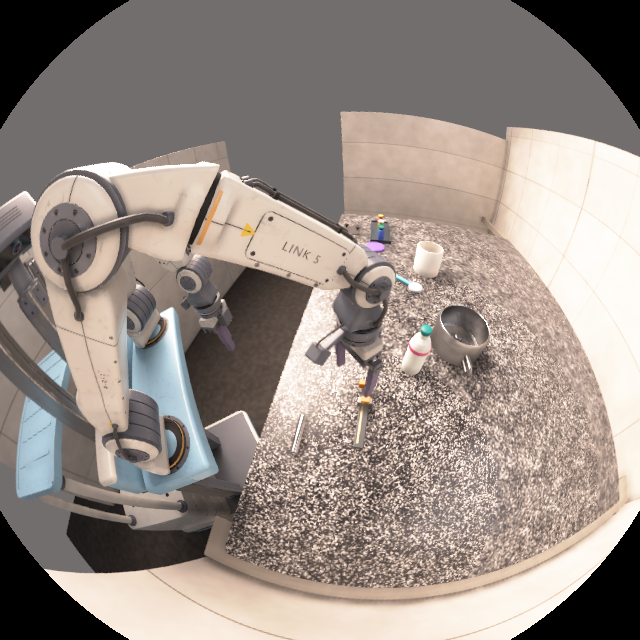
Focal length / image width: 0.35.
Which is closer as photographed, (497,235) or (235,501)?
(235,501)

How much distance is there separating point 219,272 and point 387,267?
2325 millimetres

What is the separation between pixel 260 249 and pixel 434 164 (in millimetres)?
2170

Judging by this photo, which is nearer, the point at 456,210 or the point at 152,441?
the point at 152,441

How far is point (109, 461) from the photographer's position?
0.216 metres

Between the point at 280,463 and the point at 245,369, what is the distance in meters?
1.295

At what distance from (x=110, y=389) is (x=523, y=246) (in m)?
2.240

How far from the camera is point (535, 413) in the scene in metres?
0.435

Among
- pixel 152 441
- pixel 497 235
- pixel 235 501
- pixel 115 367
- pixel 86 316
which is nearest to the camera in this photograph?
pixel 86 316

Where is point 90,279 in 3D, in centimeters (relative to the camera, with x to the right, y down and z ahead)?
(-15.9, -2.8, 9.5)

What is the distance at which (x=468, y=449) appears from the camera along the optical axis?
426mm

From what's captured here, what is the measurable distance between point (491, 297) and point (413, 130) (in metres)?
1.603

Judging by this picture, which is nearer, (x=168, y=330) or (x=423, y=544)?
(x=423, y=544)

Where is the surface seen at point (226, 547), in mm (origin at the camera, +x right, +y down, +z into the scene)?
(-218, 529, 294)

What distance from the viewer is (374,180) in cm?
176.3

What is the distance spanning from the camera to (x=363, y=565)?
266 mm

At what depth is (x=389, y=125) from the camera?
134.5 cm

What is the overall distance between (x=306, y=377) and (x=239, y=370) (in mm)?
1204

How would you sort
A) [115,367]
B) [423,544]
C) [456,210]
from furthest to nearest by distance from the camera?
[456,210], [423,544], [115,367]

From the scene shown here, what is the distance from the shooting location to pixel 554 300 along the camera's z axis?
77.7 cm

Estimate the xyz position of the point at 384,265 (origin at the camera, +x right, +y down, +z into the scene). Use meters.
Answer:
(0.072, -0.061, 0.240)

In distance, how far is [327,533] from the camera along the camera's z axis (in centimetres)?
33.3

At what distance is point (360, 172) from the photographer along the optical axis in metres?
1.736
